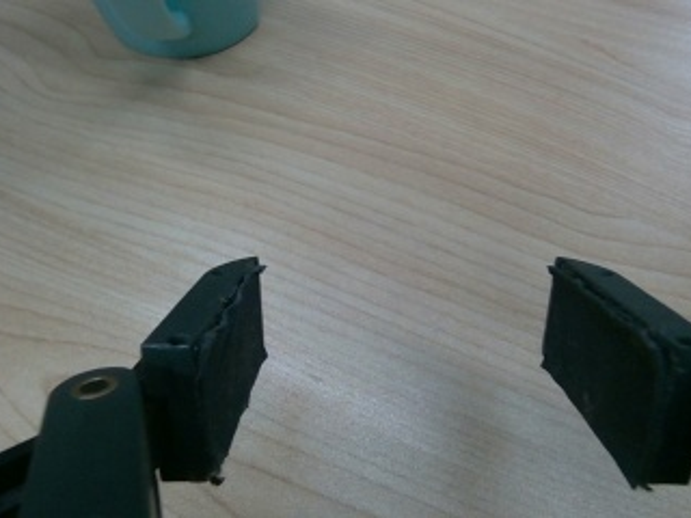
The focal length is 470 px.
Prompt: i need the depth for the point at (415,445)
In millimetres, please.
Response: About 123 millimetres.

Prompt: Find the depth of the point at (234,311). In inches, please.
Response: Looks like 3.2 inches.

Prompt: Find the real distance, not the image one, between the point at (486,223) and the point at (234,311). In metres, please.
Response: Roughly 0.105 metres in a straight line.

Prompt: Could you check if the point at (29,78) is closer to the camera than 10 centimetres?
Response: Nope

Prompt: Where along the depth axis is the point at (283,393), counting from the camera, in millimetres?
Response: Roughly 131 millimetres.

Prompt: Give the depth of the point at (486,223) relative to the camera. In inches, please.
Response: The camera is 6.3 inches from the point at (486,223).

